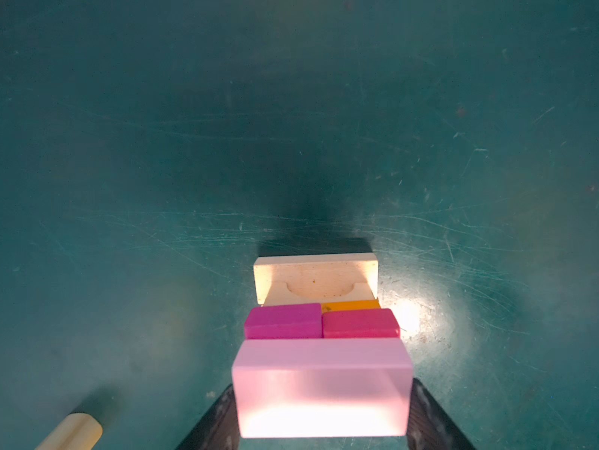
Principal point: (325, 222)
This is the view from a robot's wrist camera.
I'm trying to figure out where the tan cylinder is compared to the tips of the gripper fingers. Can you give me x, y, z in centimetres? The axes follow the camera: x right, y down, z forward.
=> (-18.2, 7.8, 9.3)
